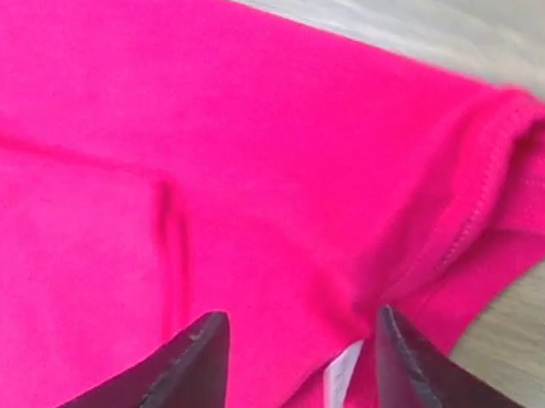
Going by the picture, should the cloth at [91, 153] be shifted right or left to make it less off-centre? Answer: Right.
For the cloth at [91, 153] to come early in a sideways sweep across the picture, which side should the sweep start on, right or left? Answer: Left.
